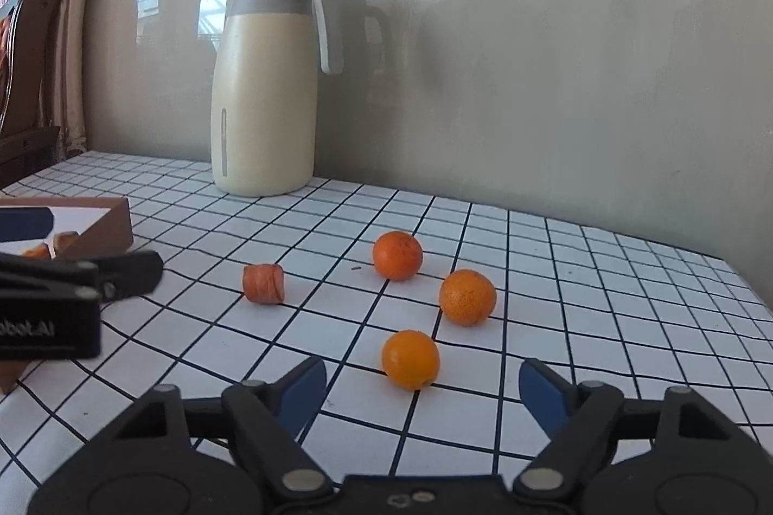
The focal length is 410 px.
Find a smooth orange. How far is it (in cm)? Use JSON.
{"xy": [396, 254], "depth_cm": 30.9}
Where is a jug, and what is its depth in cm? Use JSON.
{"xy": [281, 17], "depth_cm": 36.3}
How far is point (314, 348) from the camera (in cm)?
24.3
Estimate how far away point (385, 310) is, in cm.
28.8
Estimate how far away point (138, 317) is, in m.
0.236
